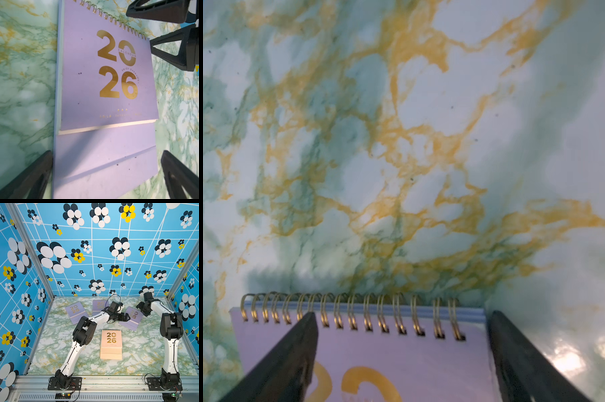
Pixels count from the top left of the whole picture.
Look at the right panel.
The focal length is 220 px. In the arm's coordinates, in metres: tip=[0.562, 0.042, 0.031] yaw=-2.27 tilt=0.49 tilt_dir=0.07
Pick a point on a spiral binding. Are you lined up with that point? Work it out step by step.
Spiral binding: pixel (351, 312)
Where the gripper would land: (402, 317)
Error right in the picture ≈ -0.026 m
Error up in the picture ≈ -0.003 m
Picture right, in the arm's axes = (cos(yaw), sin(yaw)) = (cos(-2.27), sin(-2.27)) = (-0.644, -0.765)
Picture up, in the arm's axes = (-sin(yaw), cos(yaw)) = (0.765, -0.644)
Move = error right × picture right + error up × picture up = -0.026 × (-0.644, -0.765) + (-0.003) × (0.765, -0.644) = (0.014, 0.022) m
Goal = tip + move = (0.562, 0.042) + (0.014, 0.022) = (0.576, 0.064) m
Distance to move = √(0.014² + 0.022²) = 0.026 m
Lined up (within 0.02 m)? 0.026 ≥ 0.02, so no
